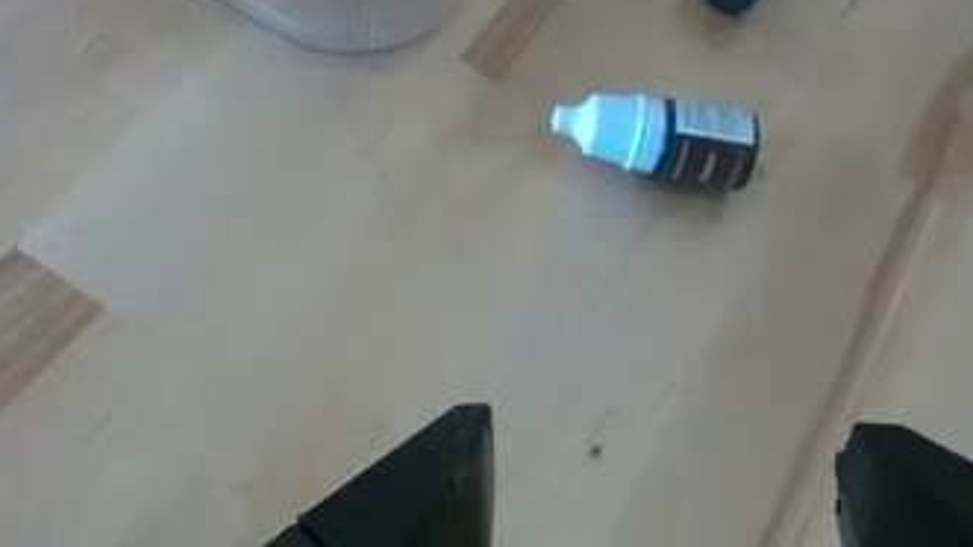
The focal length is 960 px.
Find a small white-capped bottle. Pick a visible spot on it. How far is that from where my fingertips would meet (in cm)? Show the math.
Where the fingertips would meet: pixel (678, 452), depth ≈ 11.0 cm
Small white-capped bottle: pixel (677, 142), depth ≈ 22.2 cm
Ahead = object depth − fingertip depth = 22.2 − 11.0 = 11.2 cm
Right of the fingertips ≈ 1.0 cm
Down from the fingertips ≈ -5.2 cm
Total distance = √(ahead² + right² + down²) = √(11.2² + 1.0² + (-5.2)²) = 12.4 cm
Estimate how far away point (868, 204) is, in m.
0.25
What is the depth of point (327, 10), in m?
0.23
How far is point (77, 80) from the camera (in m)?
0.21
